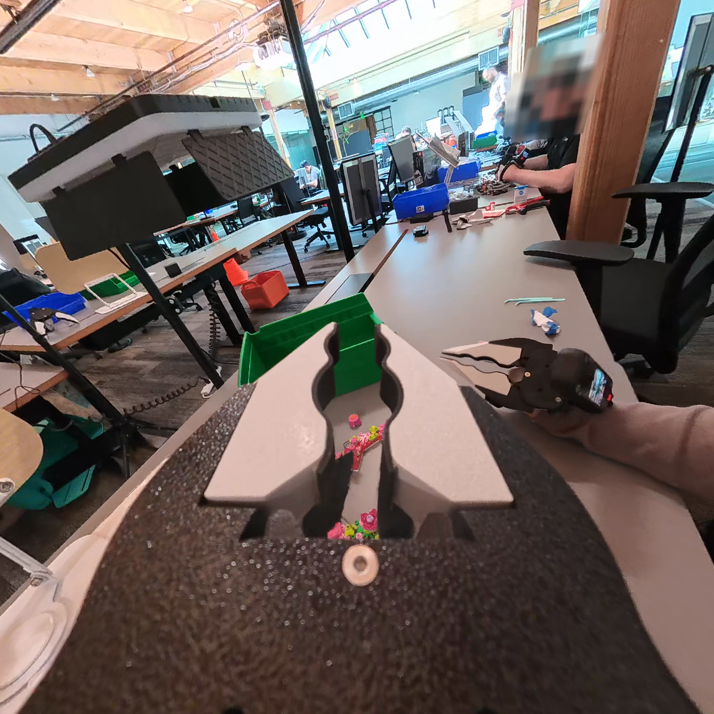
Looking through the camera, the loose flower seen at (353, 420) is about 492 millimeters away.
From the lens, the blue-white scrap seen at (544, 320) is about 616 millimeters away.
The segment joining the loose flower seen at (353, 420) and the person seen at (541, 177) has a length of 1669 millimeters.
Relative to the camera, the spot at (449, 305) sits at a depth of 779 millimeters.
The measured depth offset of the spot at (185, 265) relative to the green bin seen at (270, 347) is 1307 millimeters.
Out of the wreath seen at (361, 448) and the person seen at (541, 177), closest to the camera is the wreath.
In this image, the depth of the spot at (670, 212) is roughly 990 millimeters.
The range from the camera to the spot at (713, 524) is 333 millimeters.
